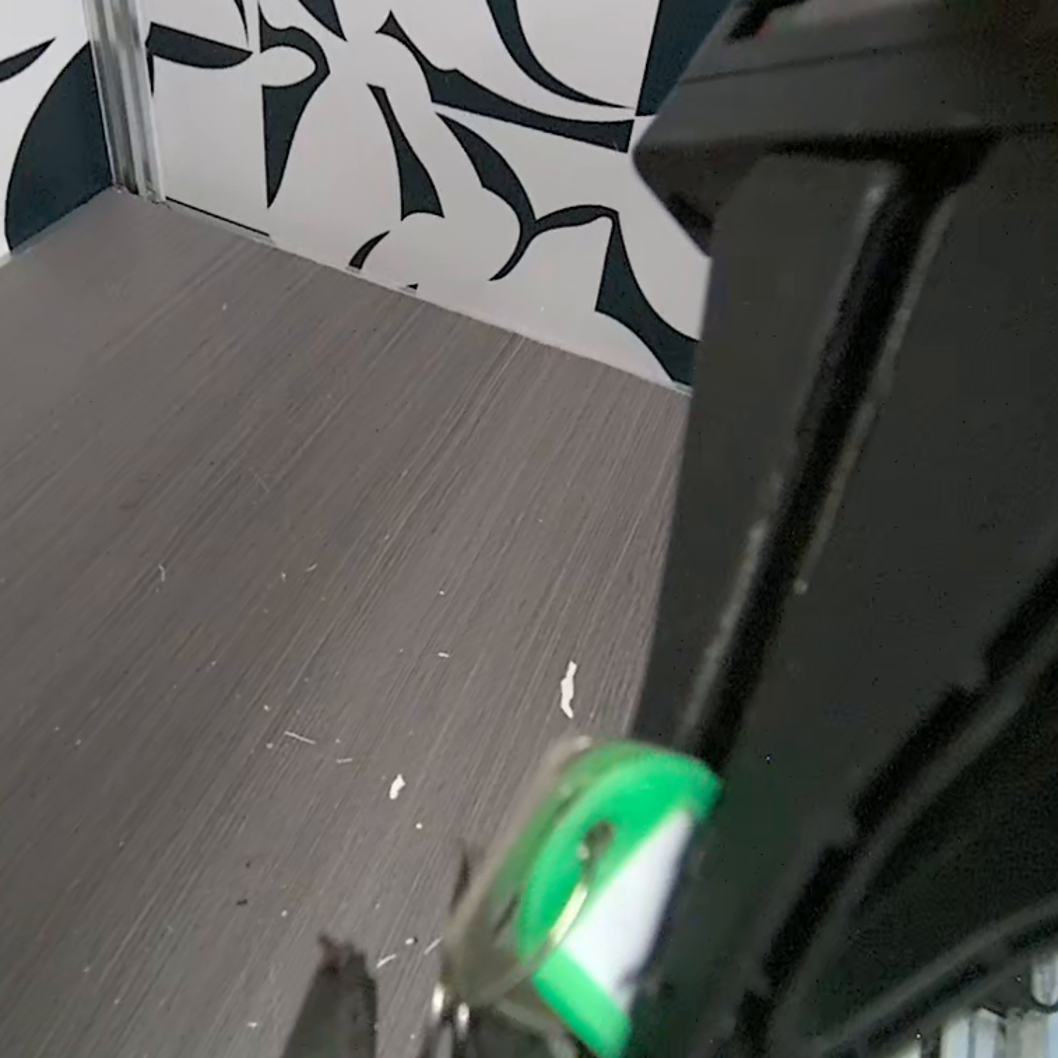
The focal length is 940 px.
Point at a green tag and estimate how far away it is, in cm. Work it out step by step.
Position in the image: (610, 910)
Edge pixels: (525, 1023), (623, 741)
Span in the image = sqrt((623 - 525)^2 + (1023 - 741)^2) = 299 px
Physical span ≈ 2.4 cm
Depth = focal length * physical span / span in the image = 940 * 2.4 / 299 = 7.5 cm
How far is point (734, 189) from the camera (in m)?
0.104
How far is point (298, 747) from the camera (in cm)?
48.9
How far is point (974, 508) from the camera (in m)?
0.065
